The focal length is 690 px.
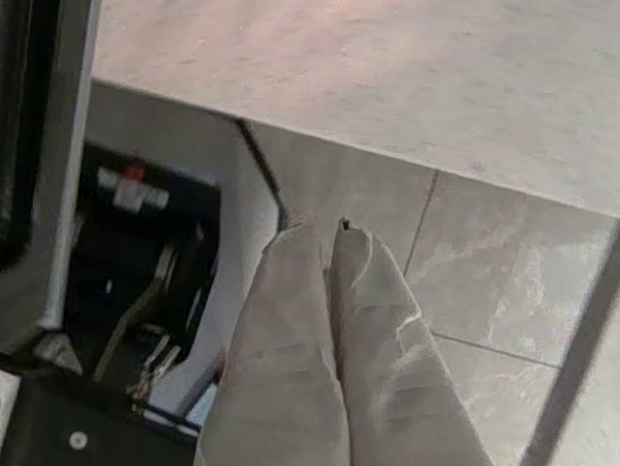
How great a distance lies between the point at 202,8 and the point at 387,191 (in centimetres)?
14.4

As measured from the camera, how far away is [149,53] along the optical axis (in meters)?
0.381

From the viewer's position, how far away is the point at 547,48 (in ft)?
1.249

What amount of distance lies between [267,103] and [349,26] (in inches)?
2.33

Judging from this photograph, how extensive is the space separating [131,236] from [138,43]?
606mm

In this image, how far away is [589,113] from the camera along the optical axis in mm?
387

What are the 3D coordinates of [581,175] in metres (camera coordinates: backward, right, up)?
(-0.393, 0.148, 0.031)

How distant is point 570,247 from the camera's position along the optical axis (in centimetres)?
40.8

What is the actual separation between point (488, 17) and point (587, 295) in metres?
0.168

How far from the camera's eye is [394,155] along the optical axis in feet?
1.289

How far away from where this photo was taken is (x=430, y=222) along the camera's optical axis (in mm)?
415

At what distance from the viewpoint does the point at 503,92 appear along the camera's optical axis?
0.385m

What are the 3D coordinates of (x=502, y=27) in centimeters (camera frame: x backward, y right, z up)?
(-37.8, 10.0, 10.7)

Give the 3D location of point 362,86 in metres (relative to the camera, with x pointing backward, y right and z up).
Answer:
(-0.384, 0.028, 0.079)

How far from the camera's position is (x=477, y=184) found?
39.7 centimetres

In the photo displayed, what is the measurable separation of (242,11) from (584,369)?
0.931 feet

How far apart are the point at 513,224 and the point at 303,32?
0.161m

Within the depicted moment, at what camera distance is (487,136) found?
0.390 m
